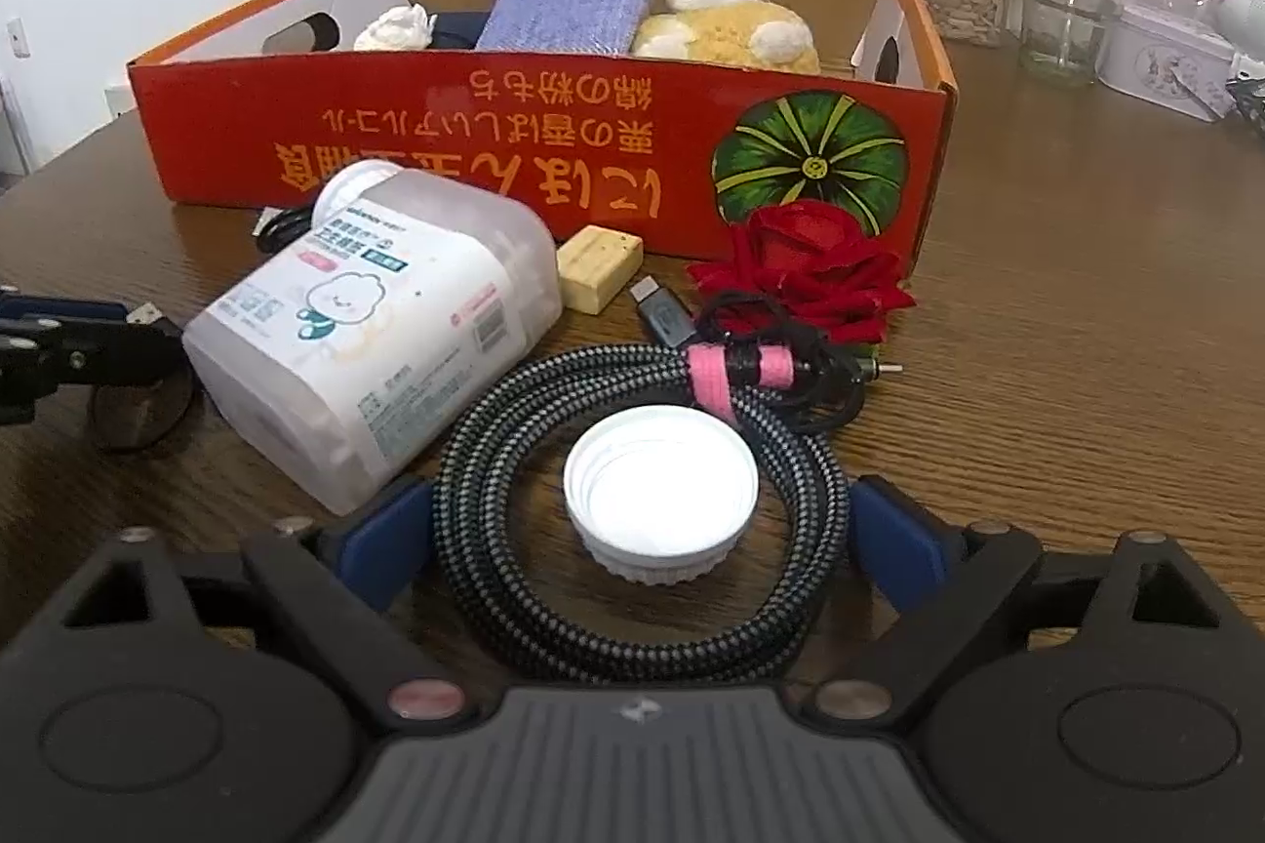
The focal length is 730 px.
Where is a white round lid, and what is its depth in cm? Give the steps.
Location: (660, 480)
Opposite edges: (567, 505), (756, 467)
Apparent size = sqrt((756 - 567)^2 + (505 - 467)^2) = 193 px
Real size ≈ 4.0 cm
Depth = focal length * real size / apparent size = 730 * 4.0 / 193 = 15.1 cm
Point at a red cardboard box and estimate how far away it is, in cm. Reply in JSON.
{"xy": [654, 149], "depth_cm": 22.0}
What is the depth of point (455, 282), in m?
0.17
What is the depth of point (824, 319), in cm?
18.1
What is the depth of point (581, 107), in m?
0.22
